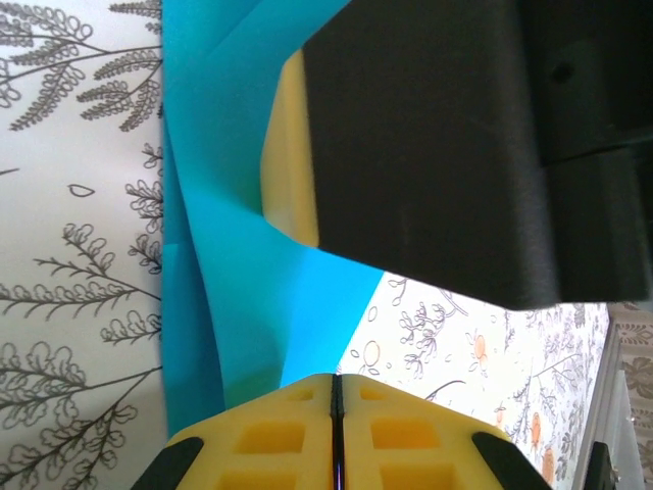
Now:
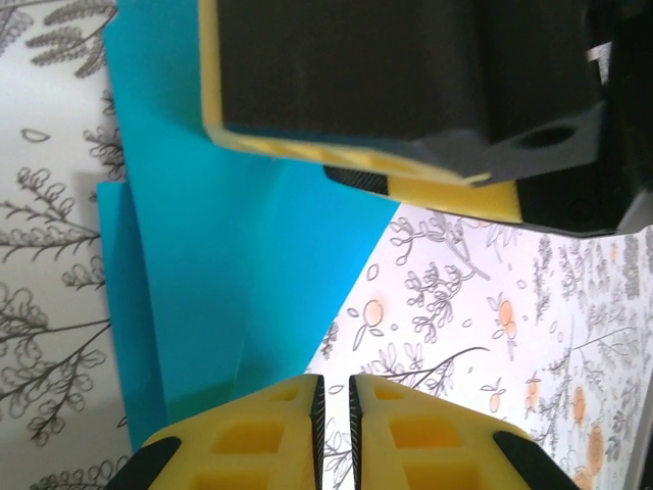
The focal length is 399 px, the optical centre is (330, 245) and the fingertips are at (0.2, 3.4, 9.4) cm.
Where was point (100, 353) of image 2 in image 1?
[132, 408]
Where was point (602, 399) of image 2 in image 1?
[554, 422]
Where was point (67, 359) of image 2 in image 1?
[102, 416]
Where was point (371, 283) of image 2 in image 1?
[371, 324]
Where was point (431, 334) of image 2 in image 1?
[418, 370]
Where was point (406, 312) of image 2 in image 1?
[399, 351]
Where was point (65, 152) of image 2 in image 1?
[108, 207]
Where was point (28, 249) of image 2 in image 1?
[70, 306]
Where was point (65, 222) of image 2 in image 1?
[105, 276]
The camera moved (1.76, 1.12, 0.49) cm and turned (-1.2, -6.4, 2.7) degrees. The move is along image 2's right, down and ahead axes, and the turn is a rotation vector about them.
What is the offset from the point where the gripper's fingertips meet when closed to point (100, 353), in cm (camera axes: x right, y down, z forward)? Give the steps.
In image 1: (132, 408)
Lens distortion: small
Without the rotation = (132, 408) rotated by (1.2, 6.4, -2.7) degrees = (193, 399)
Disparity in x = 193 - 100 = 93 px
Pixels from centre = 193 - 330 = -137 px
Depth = (focal length · move right - pixels from centre · move ahead) / disparity = (399 · 1.76 - (-137) · 0.49) / 93 = (702.24 - (-67.13)) / 93 = 769.37 / 93 = 8.3 cm
Right of the camera = (x - centre x) · depth / focal length = (100 - 330) · 8.3 / 399 = -4.8 cm
Down from the camera = (y - centre y) · depth / focal length = (353 - 245) · 8.3 / 399 = 2.2 cm
From the fingertips = (right, down, depth) - fingertips = (-4.8, 2.2, 8.3) - (0.2, 3.4, 9.4) = (-5.0, -1.2, -1.1) cm
Between the fingers? maybe
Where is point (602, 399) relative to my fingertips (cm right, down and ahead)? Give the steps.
In image 1: (554, 422)
Lens distortion: small
Without the rotation = (554, 422) rotated by (1.2, 6.4, -2.7) degrees = (623, 412)
Disparity in x = 623 - 602 = 21 px
Pixels from centre = 623 - 330 = 293 px
Depth = (focal length · move right - pixels from centre · move ahead) / disparity = (399 · 1.76 - 293 · 0.49) / 21 = (702.24 - 143.57) / 21 = 558.67 / 21 = 26.6 cm
Right of the camera ≈ 18.4 cm
Down from the camera ≈ 10.4 cm
From the fingertips = (right, down, depth) - fingertips = (18.4, 10.4, 26.6) - (0.2, 3.4, 9.4) = (18.2, 7.0, 17.2) cm
Between the fingers? no
